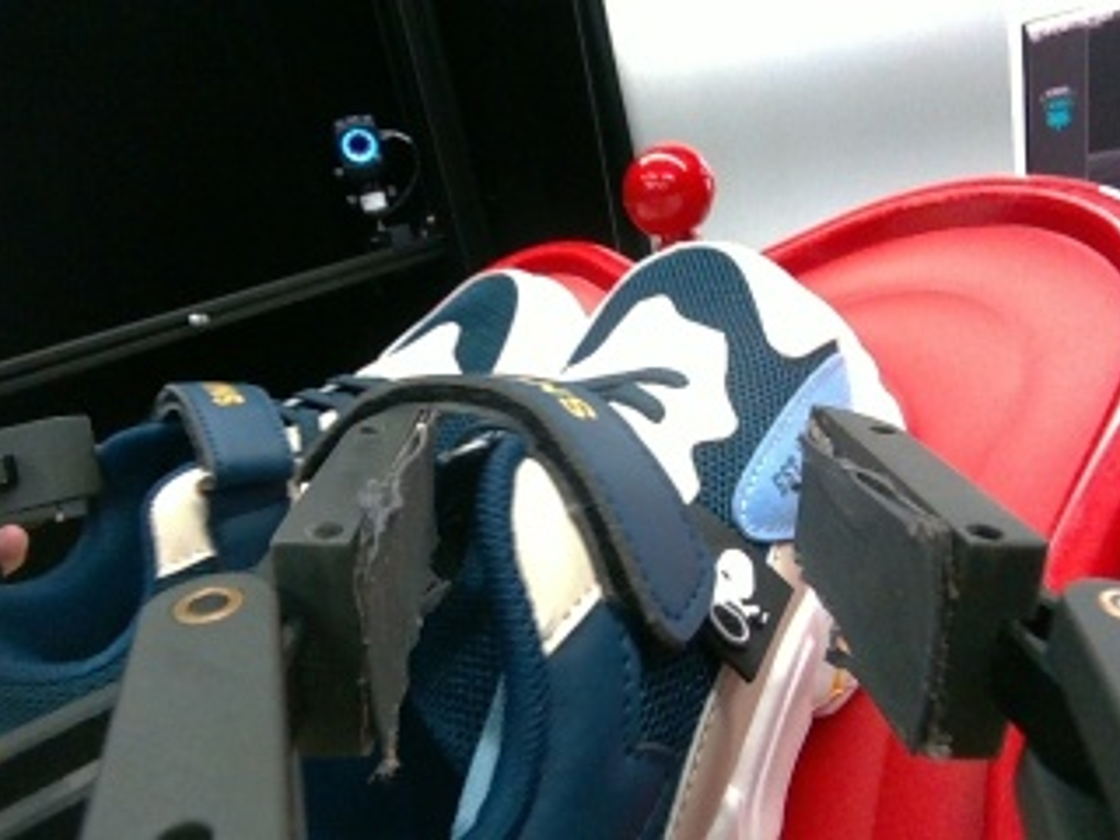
**Question:** What's the grasp width for the red ball knob?
[a] 1.2 inches
[b] 0.5 inches
[c] 0.2 inches
**Answer:** a

**Question:** Tell me the distance between the red ball knob at 670,176 and the sneaker at 8,649.
[a] 9.2 inches
[b] 6.3 inches
[c] 13.3 inches
**Answer:** a

**Question:** Which of these two is further from the camera: the sneaker at 8,649, the red ball knob?
[a] the red ball knob
[b] the sneaker
**Answer:** a

